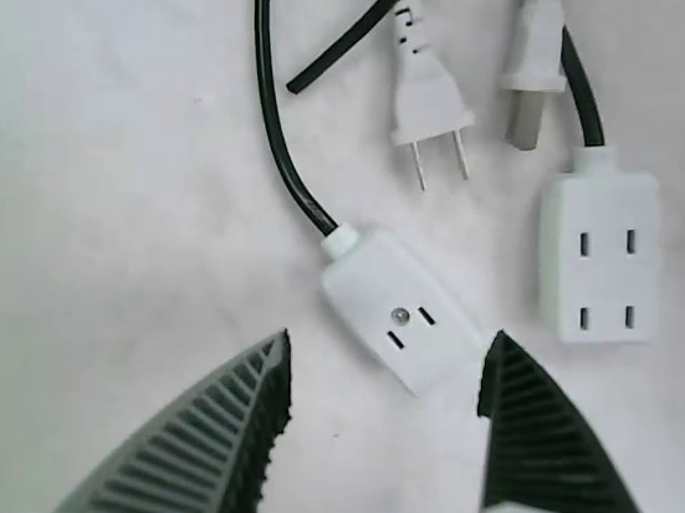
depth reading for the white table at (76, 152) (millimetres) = 164
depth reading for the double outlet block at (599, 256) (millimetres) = 162
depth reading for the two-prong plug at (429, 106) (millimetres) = 153
